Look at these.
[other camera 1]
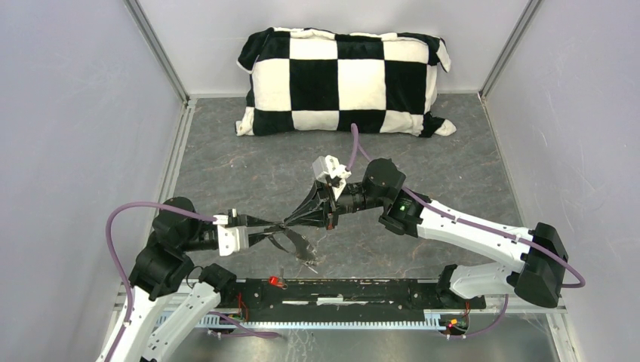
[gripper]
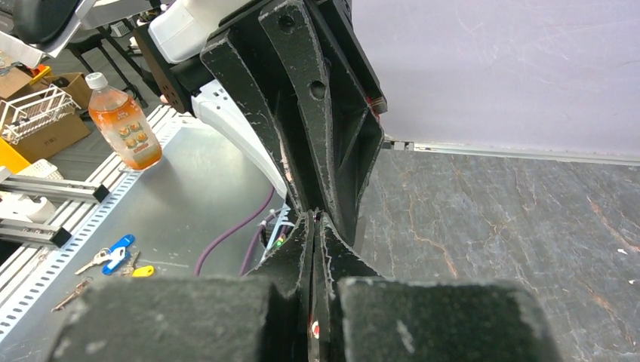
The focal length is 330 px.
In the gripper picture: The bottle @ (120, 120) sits twenty-four inches from the camera.
